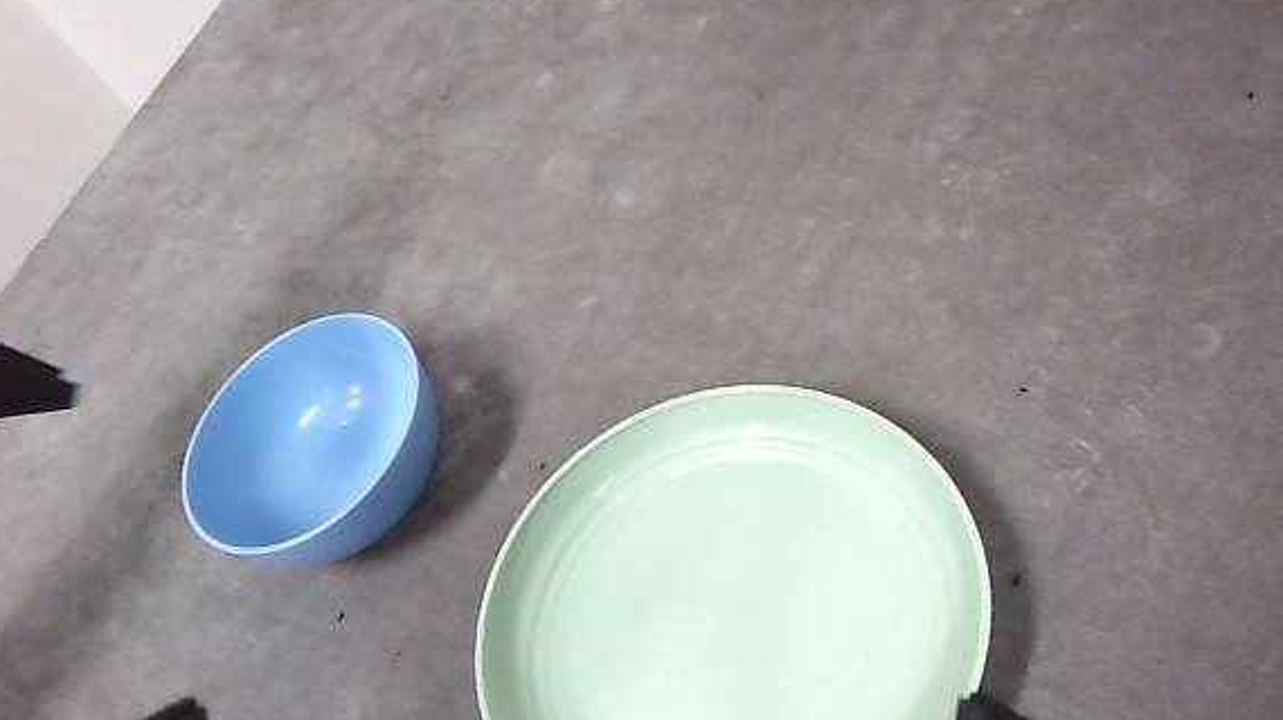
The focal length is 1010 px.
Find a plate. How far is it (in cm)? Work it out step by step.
Pixel: (734, 613)
Edge pixels: (478, 634), (987, 634)
Size in pixels = 987 − 478 = 509 px
Real size ≈ 19.3 cm
Distance from the camera = focal length × real size / size in pixels = 1010 × 19.3 / 509 = 38.3 cm
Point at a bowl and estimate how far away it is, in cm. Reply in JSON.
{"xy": [316, 444], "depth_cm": 54.0}
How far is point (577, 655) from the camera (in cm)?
41.7
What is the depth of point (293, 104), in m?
0.744
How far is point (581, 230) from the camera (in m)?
0.554
